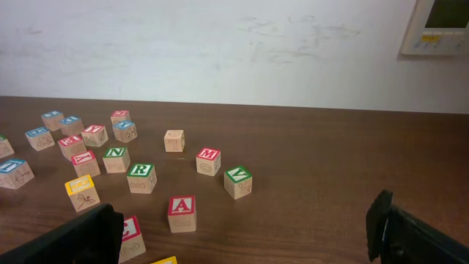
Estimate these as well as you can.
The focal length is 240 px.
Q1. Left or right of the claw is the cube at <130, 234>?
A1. left

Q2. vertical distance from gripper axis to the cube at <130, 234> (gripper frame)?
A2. down by 13cm

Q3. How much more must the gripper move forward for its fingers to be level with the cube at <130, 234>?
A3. 11cm

